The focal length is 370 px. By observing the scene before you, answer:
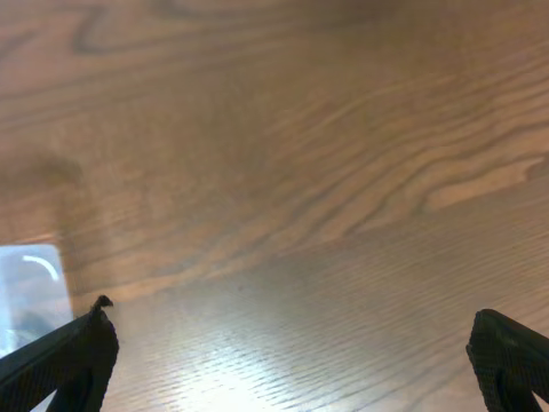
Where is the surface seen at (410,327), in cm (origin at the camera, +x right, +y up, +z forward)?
(12.8, -11.5, 34.4)

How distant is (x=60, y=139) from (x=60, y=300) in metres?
0.159

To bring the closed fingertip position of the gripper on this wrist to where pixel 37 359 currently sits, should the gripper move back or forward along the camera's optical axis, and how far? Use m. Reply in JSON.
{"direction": "back", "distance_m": 0.023}

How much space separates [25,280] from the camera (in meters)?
0.375

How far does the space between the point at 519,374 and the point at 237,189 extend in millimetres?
303

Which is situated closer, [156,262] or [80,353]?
[80,353]

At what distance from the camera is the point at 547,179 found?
13.16 inches

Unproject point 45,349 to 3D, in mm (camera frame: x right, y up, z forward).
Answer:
(-45, -28, 75)

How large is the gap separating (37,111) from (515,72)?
466mm

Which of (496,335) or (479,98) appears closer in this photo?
(496,335)

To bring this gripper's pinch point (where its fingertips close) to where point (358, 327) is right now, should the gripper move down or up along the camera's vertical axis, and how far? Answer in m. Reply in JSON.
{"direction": "down", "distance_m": 0.081}

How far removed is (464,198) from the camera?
0.341 meters

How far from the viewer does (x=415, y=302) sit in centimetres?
34.4

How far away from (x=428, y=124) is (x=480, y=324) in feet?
0.965

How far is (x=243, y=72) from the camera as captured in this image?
0.359 metres

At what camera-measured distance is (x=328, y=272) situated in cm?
35.1

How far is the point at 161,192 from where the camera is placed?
14.36 inches

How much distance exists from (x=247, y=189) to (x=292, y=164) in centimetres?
4.9

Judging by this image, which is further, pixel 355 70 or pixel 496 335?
pixel 355 70

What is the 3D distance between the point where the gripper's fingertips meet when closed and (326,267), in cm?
26.1

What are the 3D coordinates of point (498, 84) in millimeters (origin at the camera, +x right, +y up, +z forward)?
(211, 115, 339)

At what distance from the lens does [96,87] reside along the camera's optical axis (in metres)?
0.371

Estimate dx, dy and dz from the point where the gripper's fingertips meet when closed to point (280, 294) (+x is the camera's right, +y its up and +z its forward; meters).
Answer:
(0.003, -0.050, 0.260)

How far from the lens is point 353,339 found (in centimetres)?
34.8

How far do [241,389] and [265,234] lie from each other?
0.151m
